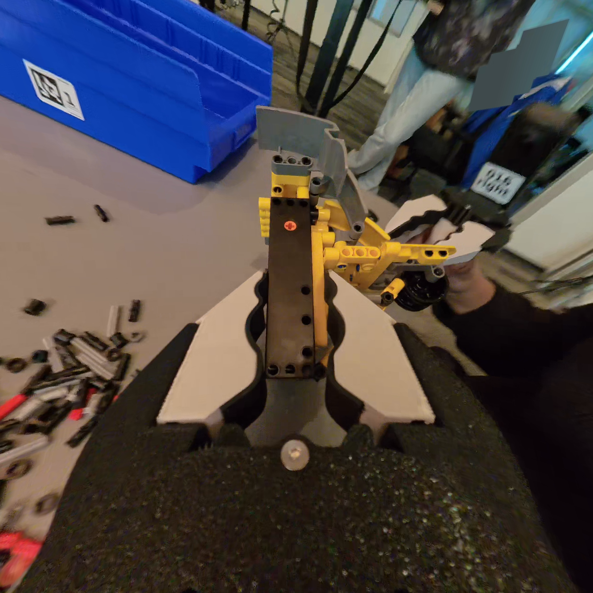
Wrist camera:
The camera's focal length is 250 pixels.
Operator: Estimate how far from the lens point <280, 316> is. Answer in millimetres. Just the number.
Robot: 126
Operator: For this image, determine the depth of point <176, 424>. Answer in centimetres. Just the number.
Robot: 6.2
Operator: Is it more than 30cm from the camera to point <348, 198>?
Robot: no
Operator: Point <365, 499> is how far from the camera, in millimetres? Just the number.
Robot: 46
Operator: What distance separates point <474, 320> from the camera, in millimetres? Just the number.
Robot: 318
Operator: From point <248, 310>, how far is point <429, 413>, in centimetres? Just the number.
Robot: 6.9
